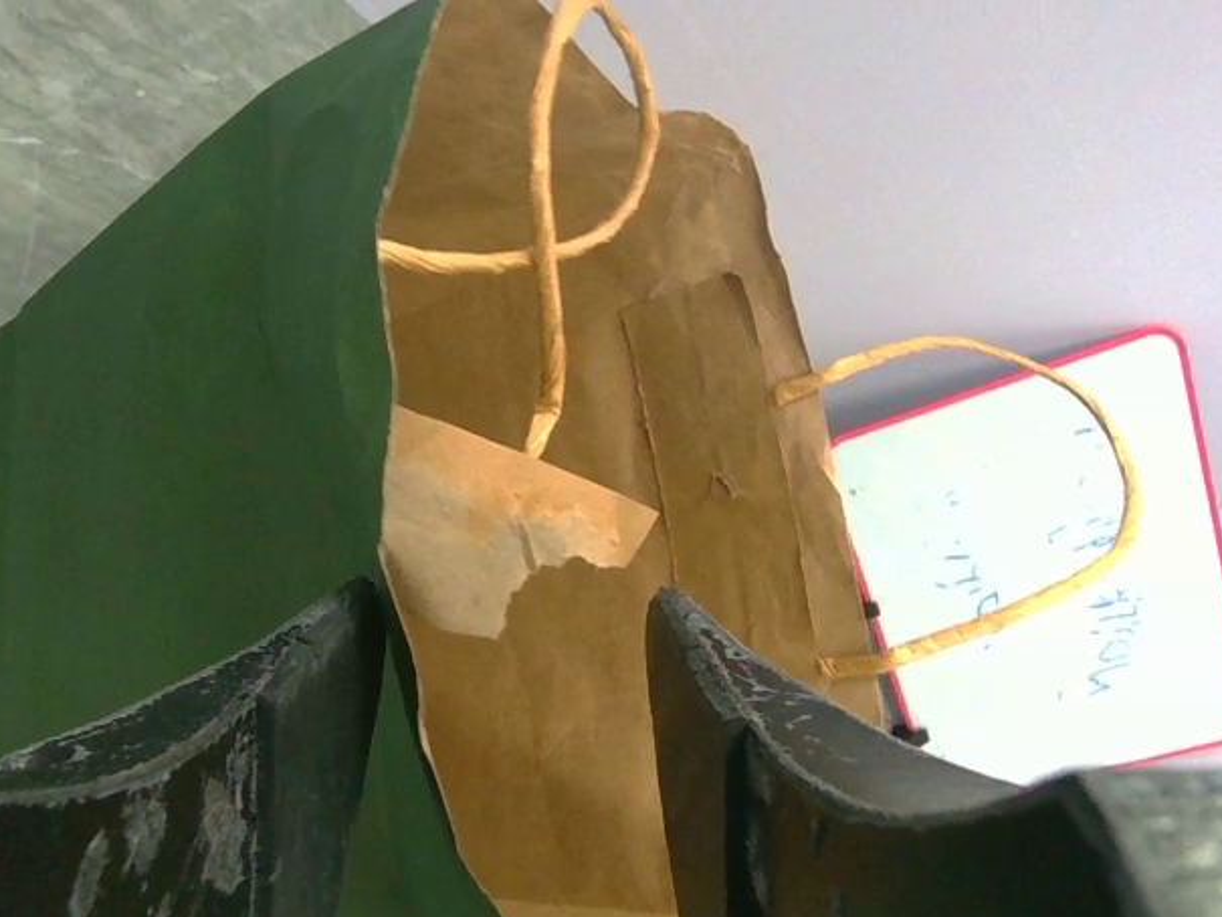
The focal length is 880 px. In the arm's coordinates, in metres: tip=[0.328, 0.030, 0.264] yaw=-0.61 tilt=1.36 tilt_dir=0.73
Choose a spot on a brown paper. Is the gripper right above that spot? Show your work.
Brown paper: pixel (677, 435)
Spot straight below the gripper: (9, 711)
Gap right in the picture ≈ 0.091 m
Gap up in the picture ≈ 0.070 m
Picture right, in the arm's axes = (cos(yaw), sin(yaw)) = (cos(-0.61), sin(-0.61)) = (0.820, -0.573)
Picture up, in the arm's axes = (-sin(yaw), cos(yaw)) = (0.573, 0.820)
Move = gap right × picture right + gap up × picture up = 0.091 × (0.820, -0.573) + 0.070 × (0.573, 0.820) = (0.115, 0.005) m
Target = tip + move = (0.328, 0.030) + (0.115, 0.005) = (0.443, 0.035) m
Length of the move = √(0.115² + 0.005²) = 0.115 m
Lined up (within 0.02 m)? 0.115 ≥ 0.02, so no
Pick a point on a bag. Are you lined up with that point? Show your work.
Bag: pixel (237, 433)
Spot straight below the gripper: (9, 711)
Gap right in the picture ≈ -0.026 m, after correcting for the viewing angle (in raw pixels, the point is right of the landing spot)
Gap up in the picture ≈ 0.039 m
Picture right, in the arm's axes = (cos(yaw), sin(yaw)) = (cos(-0.61), sin(-0.61)) = (0.820, -0.573)
Picture up, in the arm's axes = (-sin(yaw), cos(yaw)) = (0.573, 0.820)
Move = gap right × picture right + gap up × picture up = -0.026 × (0.820, -0.573) + 0.039 × (0.573, 0.820) = (0.001, 0.047) m
Target = tip + move = (0.328, 0.030) + (0.001, 0.047) = (0.329, 0.077) m
Length of the move = √(0.001² + 0.047²) = 0.047 m
Lined up (within 0.02 m)? 0.047 ≥ 0.02, so no
